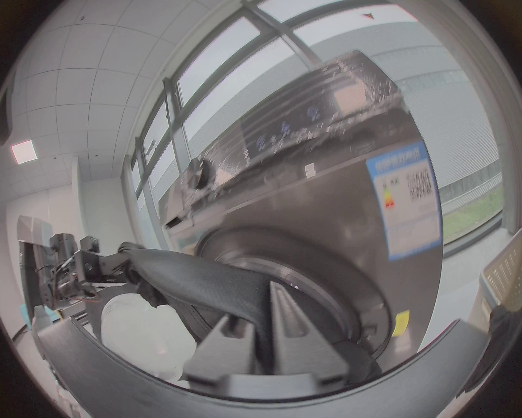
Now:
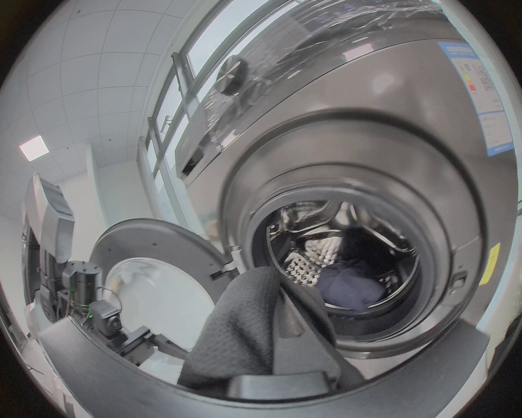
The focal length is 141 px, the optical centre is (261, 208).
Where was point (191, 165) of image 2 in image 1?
[173, 223]
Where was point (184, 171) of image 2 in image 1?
[168, 225]
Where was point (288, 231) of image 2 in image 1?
hidden
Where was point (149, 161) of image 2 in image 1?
[133, 180]
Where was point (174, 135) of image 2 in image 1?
[159, 159]
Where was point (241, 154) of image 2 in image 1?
[208, 233]
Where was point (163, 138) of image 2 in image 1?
[149, 160]
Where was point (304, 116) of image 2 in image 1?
[244, 223]
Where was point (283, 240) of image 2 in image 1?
hidden
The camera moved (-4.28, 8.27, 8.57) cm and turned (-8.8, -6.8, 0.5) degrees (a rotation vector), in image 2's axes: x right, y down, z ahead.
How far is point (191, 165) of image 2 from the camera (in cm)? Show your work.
Same point in image 1: (173, 223)
Lens distortion: too large to triangulate
Depth by eye ~ 28.6 cm
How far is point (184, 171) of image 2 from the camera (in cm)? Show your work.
Same point in image 1: (168, 225)
Lens distortion: too large to triangulate
Depth by eye ~ 31.3 cm
